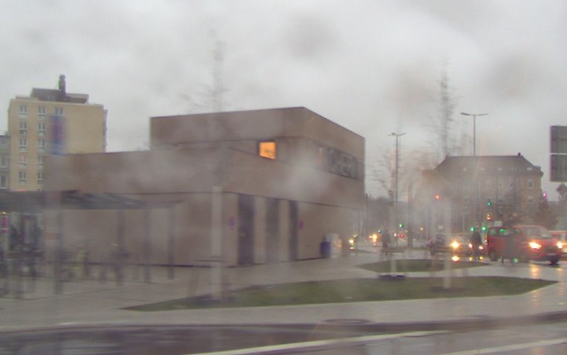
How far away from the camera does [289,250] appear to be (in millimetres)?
35502

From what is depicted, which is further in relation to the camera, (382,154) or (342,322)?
(382,154)

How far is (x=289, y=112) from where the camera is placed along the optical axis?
120 ft

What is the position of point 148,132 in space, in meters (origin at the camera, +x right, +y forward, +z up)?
(-7.64, 39.52, 2.43)

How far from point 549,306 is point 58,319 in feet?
27.7

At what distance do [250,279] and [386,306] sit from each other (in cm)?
934

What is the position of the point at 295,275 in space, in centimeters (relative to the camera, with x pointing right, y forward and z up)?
(36, 2358, -314)

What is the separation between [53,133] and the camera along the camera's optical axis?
36.6 ft

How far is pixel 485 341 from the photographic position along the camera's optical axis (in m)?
9.21

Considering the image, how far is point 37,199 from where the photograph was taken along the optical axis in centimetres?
1108

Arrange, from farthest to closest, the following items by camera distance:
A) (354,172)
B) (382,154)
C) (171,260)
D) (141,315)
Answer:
(354,172) > (171,260) > (382,154) > (141,315)

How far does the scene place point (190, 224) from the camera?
28.2 meters

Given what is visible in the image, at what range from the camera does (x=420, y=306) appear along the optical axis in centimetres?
1276

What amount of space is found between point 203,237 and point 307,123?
465 inches

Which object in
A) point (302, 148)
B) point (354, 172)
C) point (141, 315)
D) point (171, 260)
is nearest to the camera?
point (141, 315)

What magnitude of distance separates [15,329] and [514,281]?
14.2m

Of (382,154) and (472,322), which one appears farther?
(382,154)

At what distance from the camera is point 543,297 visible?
1432cm

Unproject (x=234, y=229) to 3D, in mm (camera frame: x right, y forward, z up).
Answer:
(-2057, 29167, -2053)

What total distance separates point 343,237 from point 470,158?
84.4 ft

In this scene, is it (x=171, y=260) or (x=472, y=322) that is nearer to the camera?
(x=472, y=322)

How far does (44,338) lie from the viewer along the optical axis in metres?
10.8

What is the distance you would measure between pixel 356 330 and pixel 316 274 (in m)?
14.4
